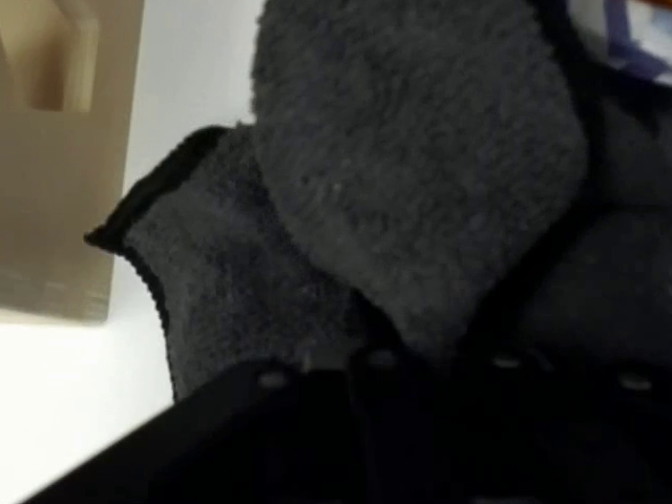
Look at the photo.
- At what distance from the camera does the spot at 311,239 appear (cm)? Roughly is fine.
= 14
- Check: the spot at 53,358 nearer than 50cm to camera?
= yes
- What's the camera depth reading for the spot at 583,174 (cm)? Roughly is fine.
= 15
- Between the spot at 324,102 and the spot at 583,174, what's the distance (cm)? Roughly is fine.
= 5
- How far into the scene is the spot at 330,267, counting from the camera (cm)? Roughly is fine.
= 14
